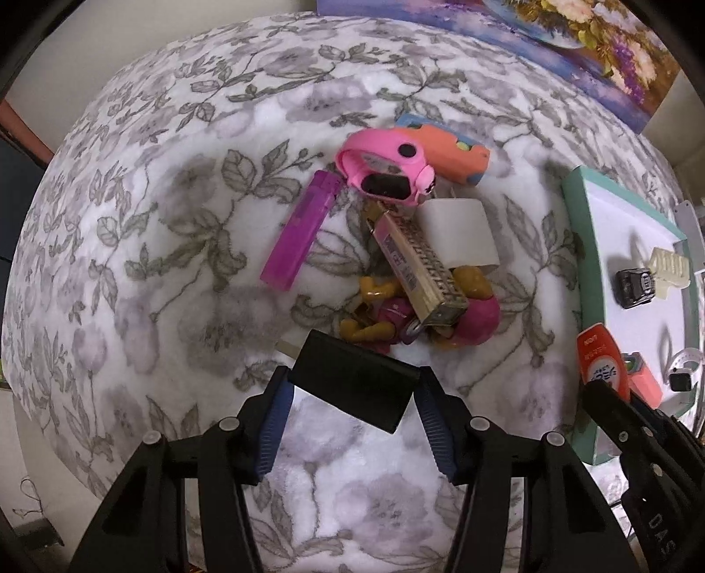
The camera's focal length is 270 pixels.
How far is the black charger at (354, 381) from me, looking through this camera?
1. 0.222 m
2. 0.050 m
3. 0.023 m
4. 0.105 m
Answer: 4. 0.105 m
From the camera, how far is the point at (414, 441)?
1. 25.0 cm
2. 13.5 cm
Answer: 2. 13.5 cm
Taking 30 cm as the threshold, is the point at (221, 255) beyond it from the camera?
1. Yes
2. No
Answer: 2. No
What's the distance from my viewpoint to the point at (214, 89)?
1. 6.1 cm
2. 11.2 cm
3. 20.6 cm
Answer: 3. 20.6 cm
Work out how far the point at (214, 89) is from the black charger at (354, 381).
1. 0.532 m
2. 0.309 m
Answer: 2. 0.309 m
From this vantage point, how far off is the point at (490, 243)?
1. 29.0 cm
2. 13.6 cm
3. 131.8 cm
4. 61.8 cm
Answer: 2. 13.6 cm
